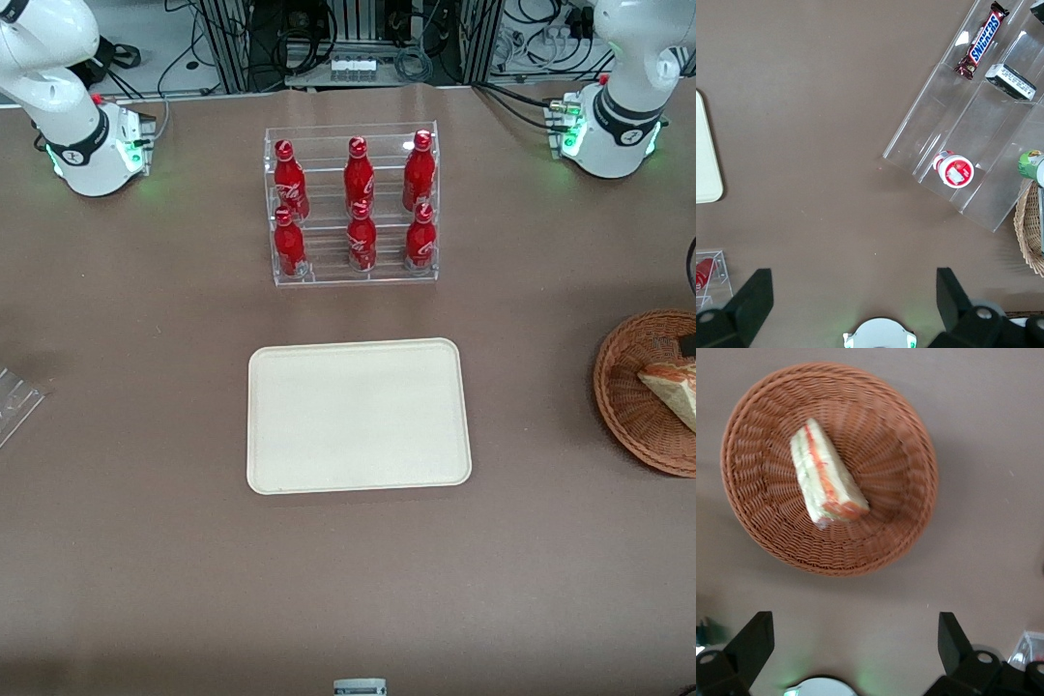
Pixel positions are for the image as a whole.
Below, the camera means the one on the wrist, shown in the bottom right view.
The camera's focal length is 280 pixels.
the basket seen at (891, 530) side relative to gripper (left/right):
right
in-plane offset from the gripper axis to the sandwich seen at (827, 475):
4.7 cm left, 8.3 cm up
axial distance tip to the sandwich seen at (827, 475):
17.9 cm
